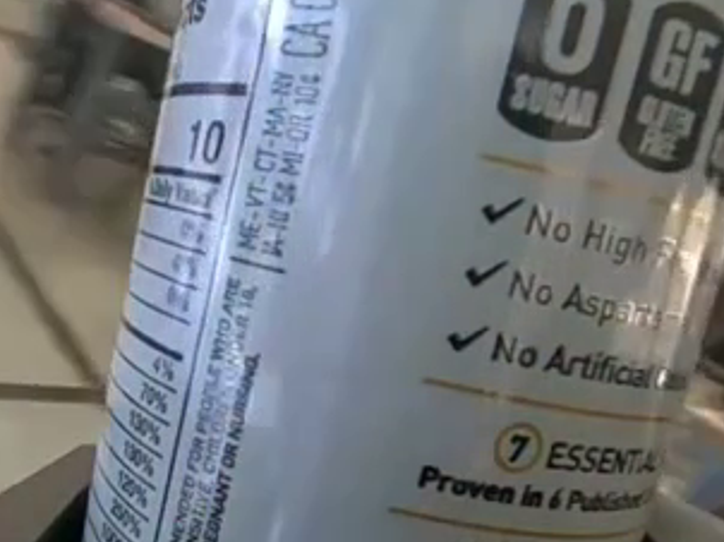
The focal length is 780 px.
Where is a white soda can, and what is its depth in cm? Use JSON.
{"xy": [435, 320], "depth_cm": 5.9}
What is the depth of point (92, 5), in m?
3.34
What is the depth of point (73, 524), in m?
0.08
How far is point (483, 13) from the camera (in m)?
0.06
